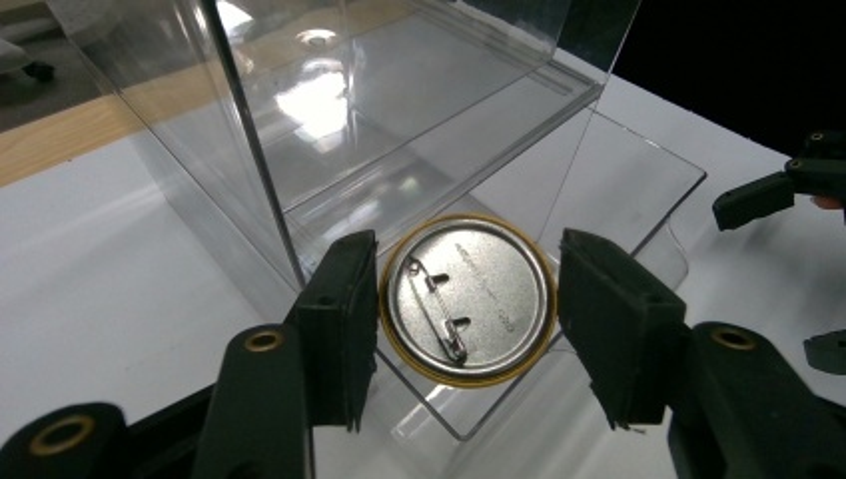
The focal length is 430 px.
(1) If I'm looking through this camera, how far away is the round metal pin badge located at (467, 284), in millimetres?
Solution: 92mm from the camera.
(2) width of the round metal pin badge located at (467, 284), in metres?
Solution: Roughly 0.036m.
